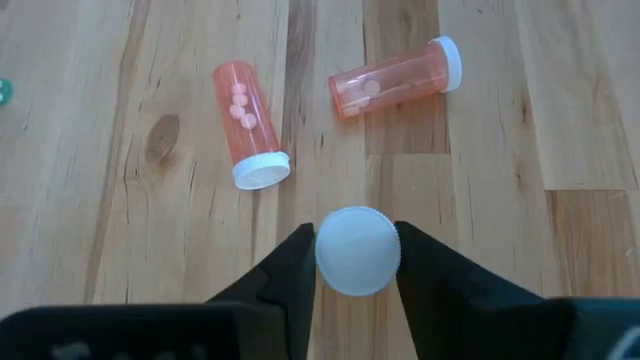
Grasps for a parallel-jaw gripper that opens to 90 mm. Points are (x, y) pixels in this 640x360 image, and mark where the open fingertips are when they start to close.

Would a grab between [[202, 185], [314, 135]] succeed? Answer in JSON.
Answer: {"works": true}

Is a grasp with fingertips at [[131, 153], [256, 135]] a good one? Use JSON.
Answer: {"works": false, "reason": "finger_hits_object"}

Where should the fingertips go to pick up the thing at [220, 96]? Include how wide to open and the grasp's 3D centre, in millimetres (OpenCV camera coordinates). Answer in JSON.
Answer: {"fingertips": [[206, 135], [290, 109]], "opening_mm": 46, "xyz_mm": [-41, -30, 169]}

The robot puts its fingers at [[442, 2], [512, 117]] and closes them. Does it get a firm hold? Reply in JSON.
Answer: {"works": false, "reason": "misses"}

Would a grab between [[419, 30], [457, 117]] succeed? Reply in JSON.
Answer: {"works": true}

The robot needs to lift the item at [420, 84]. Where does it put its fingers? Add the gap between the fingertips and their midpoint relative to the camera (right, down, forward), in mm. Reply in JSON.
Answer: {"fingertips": [[310, 101], [468, 65]], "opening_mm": 86, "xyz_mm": [33, -51, 170]}

